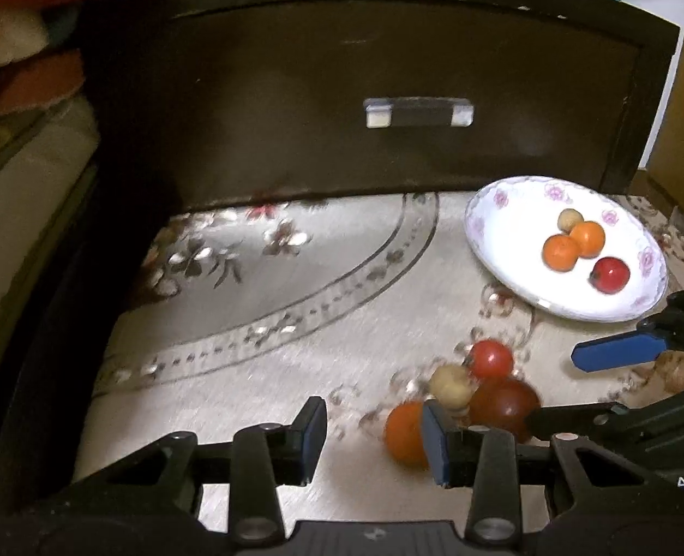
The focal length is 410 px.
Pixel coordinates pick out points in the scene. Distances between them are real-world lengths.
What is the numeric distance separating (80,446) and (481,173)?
0.406 metres

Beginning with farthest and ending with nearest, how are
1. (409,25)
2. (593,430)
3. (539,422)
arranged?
(409,25) > (539,422) > (593,430)

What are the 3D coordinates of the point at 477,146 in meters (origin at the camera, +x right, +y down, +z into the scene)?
(0.124, -0.125, 0.351)

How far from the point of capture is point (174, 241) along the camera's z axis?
351 mm

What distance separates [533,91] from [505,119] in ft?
0.128

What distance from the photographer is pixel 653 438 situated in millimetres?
105

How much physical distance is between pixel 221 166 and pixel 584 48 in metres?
0.349

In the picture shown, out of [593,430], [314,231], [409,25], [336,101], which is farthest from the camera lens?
[314,231]

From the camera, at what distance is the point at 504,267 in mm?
297

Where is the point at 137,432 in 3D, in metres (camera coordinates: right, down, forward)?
(-0.130, 0.093, 0.217)

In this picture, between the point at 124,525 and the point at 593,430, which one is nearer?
the point at 124,525

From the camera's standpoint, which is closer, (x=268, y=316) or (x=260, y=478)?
(x=260, y=478)

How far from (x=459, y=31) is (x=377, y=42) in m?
0.067

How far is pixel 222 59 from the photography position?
0.919 feet

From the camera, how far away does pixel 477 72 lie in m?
0.300

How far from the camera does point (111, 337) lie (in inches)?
10.80

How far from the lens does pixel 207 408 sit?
0.763 feet

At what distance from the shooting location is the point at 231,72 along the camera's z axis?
28.9 centimetres

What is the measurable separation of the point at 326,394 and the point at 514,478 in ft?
0.586

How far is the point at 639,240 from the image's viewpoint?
0.292 meters

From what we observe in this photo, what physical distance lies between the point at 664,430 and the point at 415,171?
0.312 meters

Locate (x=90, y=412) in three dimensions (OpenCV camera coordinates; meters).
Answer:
(-0.173, 0.086, 0.226)

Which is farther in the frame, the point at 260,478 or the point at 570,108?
the point at 570,108
